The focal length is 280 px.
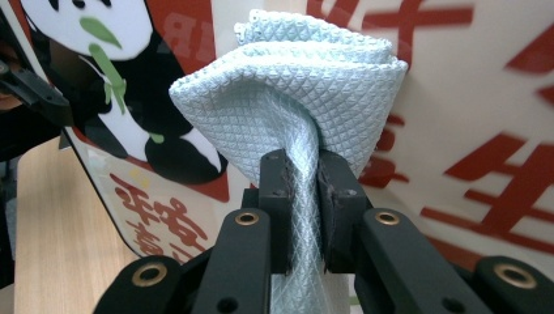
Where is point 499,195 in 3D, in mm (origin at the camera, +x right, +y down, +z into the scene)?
(70, 12, 88)

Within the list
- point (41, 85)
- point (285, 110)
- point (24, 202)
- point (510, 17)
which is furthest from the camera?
point (24, 202)

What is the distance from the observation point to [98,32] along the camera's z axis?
5.36 inches

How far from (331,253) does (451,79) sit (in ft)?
0.190

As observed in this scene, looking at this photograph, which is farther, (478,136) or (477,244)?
(477,244)

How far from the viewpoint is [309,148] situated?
91 millimetres

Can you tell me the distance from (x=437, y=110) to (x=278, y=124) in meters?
0.048

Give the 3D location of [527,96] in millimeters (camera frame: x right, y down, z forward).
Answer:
(64, -15, 71)

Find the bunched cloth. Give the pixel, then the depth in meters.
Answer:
[288, 84], 0.080 meters

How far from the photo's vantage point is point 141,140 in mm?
171

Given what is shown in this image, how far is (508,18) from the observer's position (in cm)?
6.4

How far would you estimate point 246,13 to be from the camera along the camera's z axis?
0.080m

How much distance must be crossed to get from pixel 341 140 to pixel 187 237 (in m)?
0.171

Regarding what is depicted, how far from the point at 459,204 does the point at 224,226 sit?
8.1cm

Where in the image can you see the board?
(457,98)

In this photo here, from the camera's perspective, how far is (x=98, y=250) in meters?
0.319

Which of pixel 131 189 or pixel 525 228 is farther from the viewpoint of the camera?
pixel 131 189

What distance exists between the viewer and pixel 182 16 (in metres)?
0.107

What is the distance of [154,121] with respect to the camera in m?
0.154
